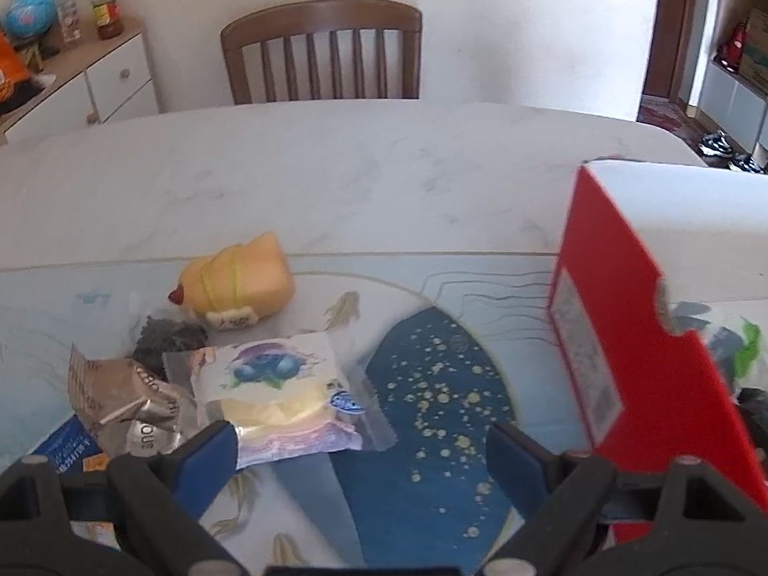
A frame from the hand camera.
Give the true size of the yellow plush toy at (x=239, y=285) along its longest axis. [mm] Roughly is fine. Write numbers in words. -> Sixty-seven millimetres.
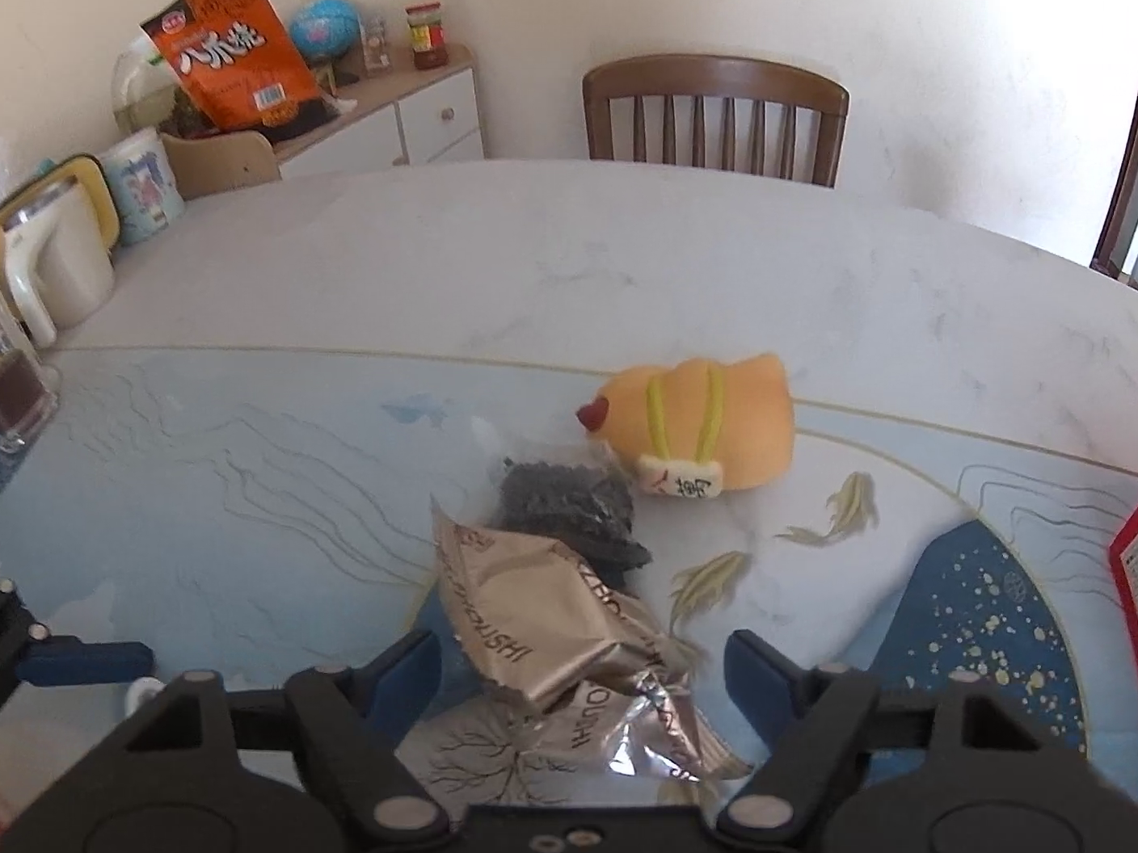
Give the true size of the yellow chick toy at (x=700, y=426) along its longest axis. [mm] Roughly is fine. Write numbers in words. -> Sixty-four millimetres.
